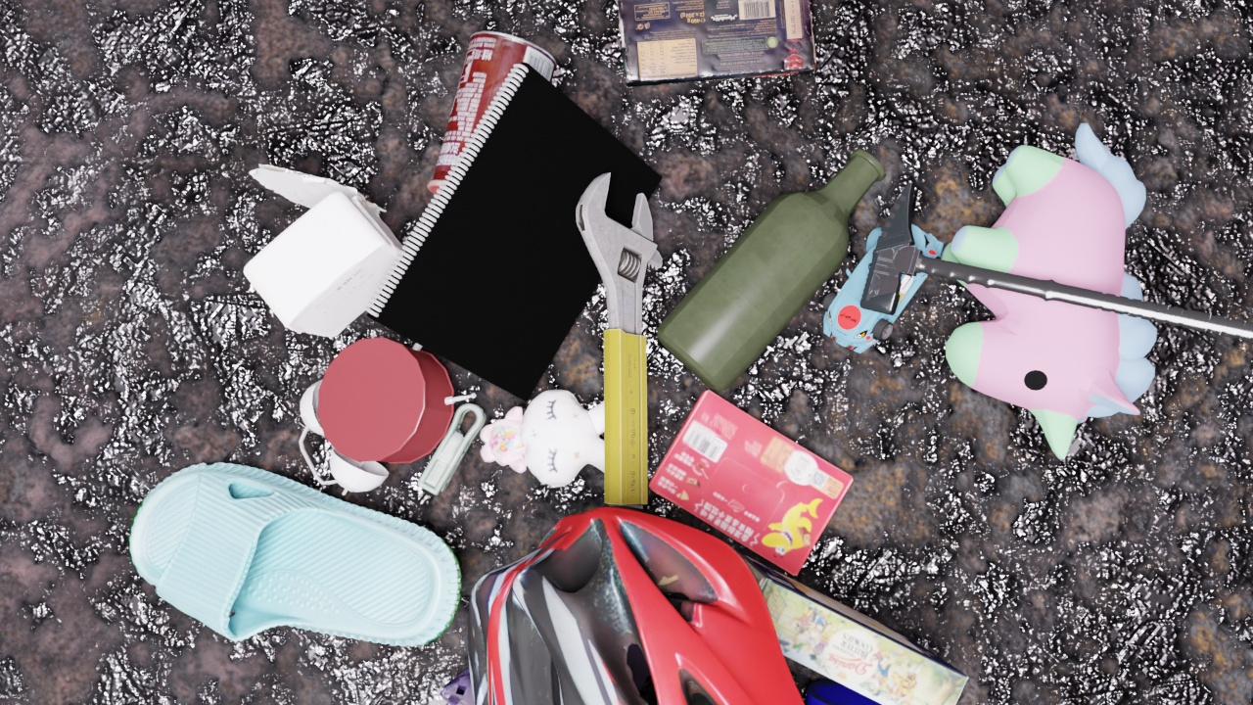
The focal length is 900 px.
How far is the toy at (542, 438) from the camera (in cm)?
69.0
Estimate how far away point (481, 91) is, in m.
0.65
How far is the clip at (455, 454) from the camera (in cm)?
69.7
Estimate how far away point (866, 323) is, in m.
0.67
